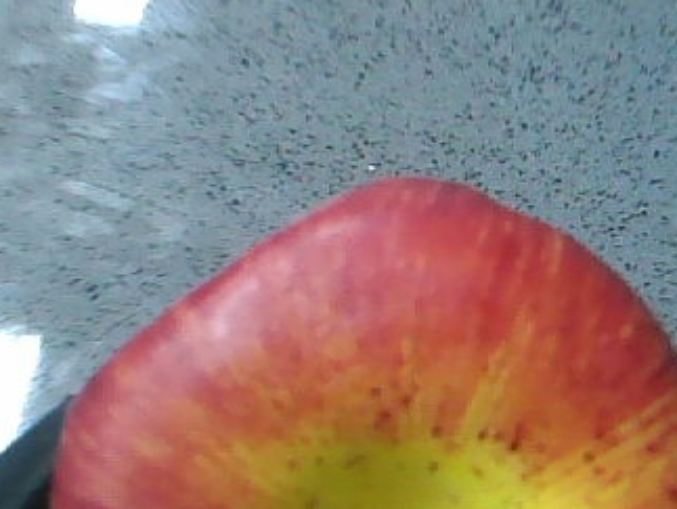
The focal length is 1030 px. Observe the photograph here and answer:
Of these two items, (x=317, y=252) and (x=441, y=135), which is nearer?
(x=317, y=252)

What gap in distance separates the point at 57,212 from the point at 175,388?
11.12 inches

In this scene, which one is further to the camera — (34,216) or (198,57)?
(198,57)

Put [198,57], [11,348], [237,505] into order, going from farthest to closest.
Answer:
[198,57] > [11,348] > [237,505]

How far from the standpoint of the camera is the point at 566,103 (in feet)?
1.207

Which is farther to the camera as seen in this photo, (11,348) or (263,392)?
(11,348)

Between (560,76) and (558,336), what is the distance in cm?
29.5

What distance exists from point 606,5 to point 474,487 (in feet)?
1.079

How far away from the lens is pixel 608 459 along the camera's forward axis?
9.2 cm

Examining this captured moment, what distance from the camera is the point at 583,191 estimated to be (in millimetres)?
350

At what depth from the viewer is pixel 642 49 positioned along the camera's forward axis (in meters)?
0.376

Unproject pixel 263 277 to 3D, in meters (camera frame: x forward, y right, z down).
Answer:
(0.098, -0.007, 0.002)

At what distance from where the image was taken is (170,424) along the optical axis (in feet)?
0.306

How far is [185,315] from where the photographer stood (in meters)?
0.099

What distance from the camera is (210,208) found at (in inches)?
14.14

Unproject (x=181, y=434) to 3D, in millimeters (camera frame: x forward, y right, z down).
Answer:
(93, -14, 16)

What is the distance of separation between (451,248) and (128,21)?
1.083ft

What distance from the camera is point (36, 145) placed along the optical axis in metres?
0.377

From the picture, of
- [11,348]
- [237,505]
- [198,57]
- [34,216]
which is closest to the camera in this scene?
[237,505]

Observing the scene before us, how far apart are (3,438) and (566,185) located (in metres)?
0.199

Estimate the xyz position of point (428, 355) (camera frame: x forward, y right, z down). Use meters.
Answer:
(0.093, 0.008, 0.009)

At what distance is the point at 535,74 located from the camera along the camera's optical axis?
0.375 metres
